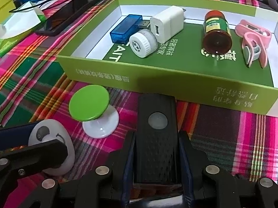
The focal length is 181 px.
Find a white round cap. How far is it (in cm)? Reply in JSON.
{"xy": [142, 43], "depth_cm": 17.3}
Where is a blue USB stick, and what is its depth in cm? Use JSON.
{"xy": [125, 28], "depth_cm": 21.0}
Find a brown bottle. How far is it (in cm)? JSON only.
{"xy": [216, 30], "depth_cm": 16.3}
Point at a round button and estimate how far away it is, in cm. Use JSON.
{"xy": [158, 120], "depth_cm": 11.4}
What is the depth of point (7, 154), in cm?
7.6
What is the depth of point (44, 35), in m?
0.273
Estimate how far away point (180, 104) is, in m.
0.152
